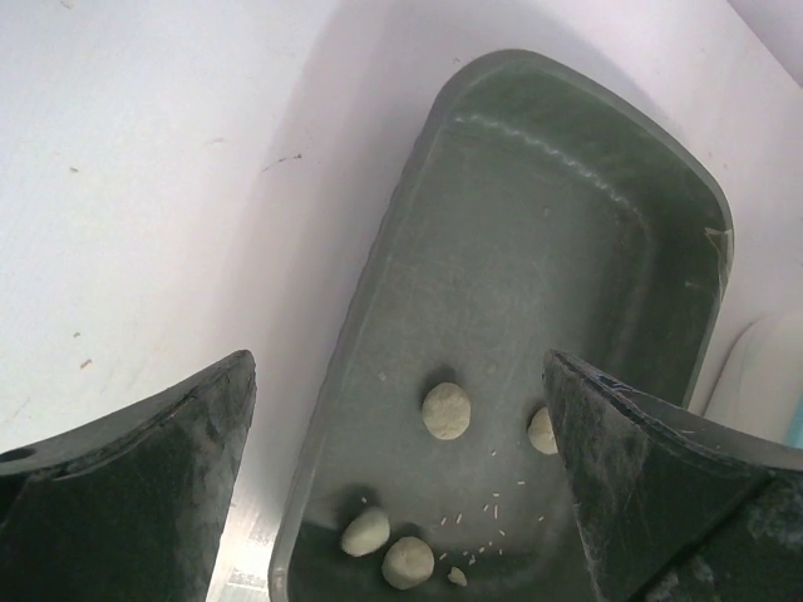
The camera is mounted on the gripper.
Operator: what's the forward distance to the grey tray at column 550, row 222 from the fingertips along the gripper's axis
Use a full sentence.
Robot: The grey tray at column 550, row 222 lies ahead of the gripper tips, along the gripper axis, by 187 mm.
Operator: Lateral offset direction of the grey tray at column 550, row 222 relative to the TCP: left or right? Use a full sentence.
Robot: Measured against the claw, the grey tray at column 550, row 222 lies right.
